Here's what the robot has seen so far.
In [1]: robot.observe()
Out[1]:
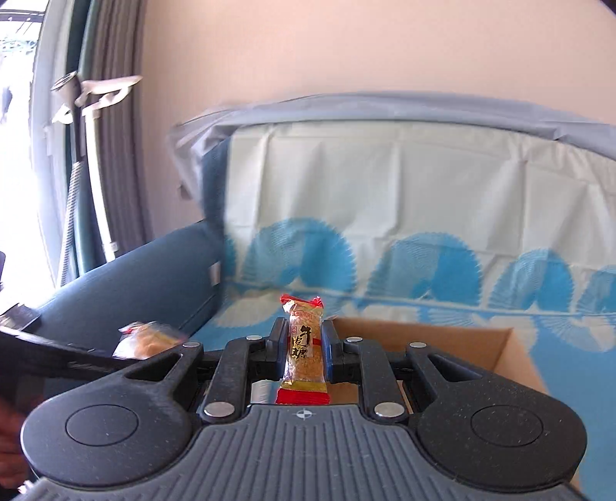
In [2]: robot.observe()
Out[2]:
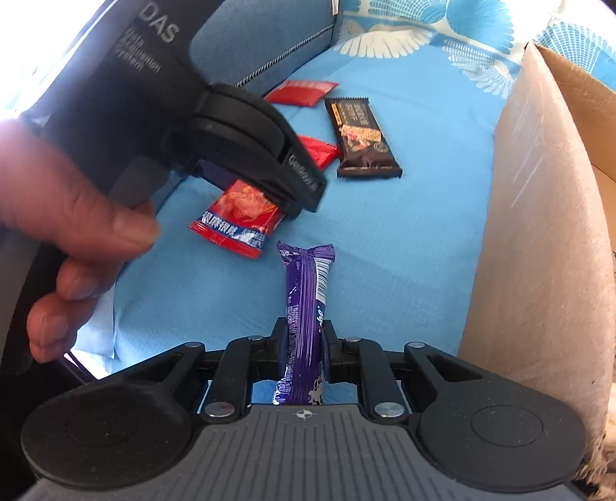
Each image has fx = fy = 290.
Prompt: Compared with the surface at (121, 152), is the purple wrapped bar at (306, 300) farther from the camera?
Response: Yes.

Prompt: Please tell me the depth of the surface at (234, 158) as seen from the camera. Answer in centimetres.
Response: 10.5 centimetres.

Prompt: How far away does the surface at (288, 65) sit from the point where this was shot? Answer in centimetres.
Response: 34.5 centimetres.

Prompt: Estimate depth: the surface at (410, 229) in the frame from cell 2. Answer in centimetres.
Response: 21.2 centimetres.

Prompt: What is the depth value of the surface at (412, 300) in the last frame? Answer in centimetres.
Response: 18.5 centimetres.

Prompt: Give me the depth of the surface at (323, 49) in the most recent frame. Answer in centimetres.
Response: 40.7 centimetres.

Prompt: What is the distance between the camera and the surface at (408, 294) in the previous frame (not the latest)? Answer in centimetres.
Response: 61.5 centimetres.

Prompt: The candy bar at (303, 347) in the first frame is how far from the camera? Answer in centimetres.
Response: 12.3 centimetres.

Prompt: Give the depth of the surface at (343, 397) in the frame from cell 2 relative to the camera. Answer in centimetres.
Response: 15.6 centimetres.

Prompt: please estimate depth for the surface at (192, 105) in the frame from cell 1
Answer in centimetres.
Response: 81.5 centimetres.

